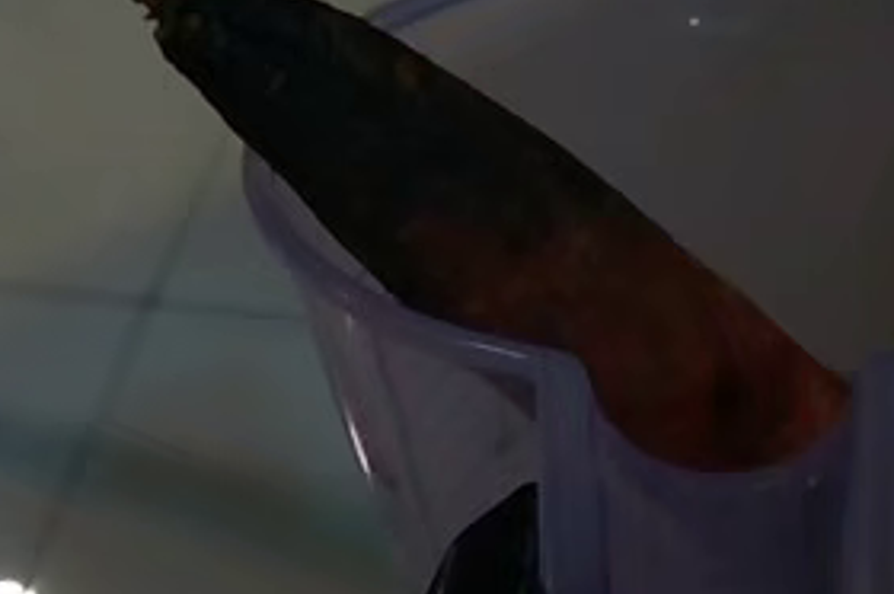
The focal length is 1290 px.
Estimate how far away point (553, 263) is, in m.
0.110
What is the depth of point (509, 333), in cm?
10.8
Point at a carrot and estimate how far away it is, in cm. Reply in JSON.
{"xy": [470, 231], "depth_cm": 10.9}
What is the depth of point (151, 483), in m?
0.887
